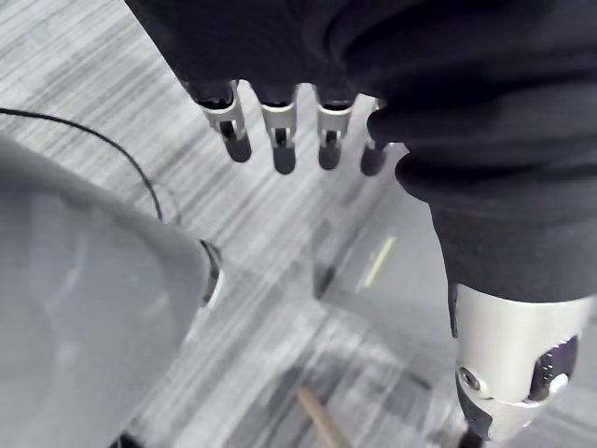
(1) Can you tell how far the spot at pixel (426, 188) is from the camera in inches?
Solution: ~2.6 inches
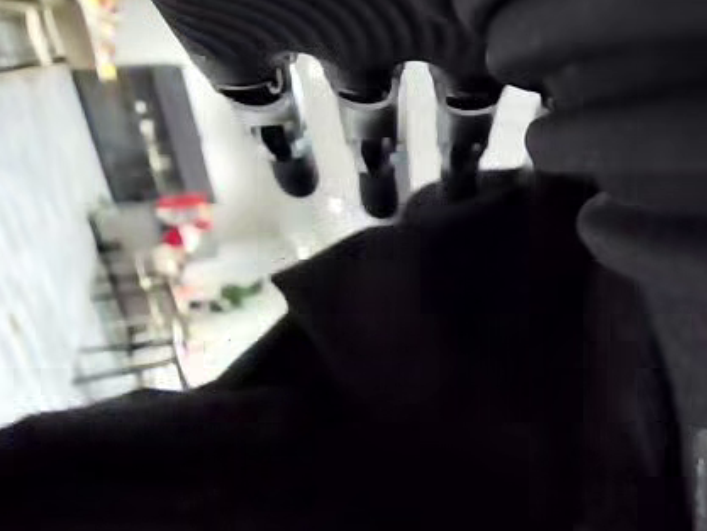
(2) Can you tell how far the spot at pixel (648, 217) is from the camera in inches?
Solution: ~2.4 inches
